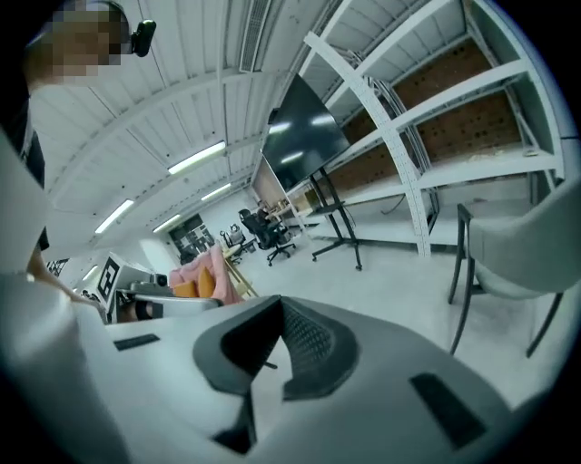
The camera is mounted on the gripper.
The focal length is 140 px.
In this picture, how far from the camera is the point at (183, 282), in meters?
0.976 m.
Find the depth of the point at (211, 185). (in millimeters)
4092 mm.
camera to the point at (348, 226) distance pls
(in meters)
1.426 m.
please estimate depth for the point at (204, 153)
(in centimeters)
208.9 cm.
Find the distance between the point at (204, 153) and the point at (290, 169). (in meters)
1.774 m.
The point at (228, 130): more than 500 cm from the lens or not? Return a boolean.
False
